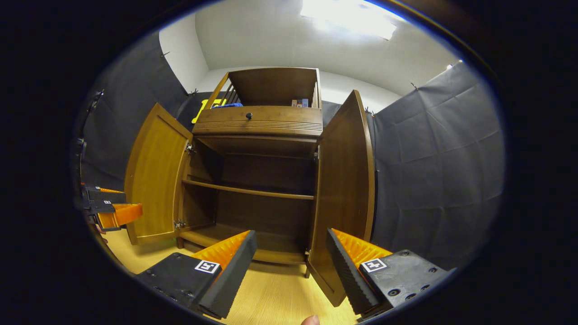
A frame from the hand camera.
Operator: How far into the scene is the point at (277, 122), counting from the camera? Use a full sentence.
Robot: The distance from the camera to the point at (277, 122) is 542 millimeters.
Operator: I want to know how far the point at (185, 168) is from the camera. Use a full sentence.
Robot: The point at (185, 168) lies at roughly 488 millimeters from the camera.
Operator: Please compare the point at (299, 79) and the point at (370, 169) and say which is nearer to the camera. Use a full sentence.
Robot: For the point at (299, 79) versus the point at (370, 169), closer to the camera is the point at (370, 169).
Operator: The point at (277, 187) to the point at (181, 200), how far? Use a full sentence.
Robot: The point at (181, 200) lies at a distance from the point at (277, 187) of about 552 millimeters.
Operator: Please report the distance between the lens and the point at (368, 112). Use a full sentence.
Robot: From the viewpoint of this photo, the point at (368, 112) is 1355 millimeters away.
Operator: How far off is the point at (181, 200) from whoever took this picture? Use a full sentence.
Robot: The camera is separated from the point at (181, 200) by 448 millimeters.
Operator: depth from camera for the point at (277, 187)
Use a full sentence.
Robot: The camera is separated from the point at (277, 187) by 862 millimeters.
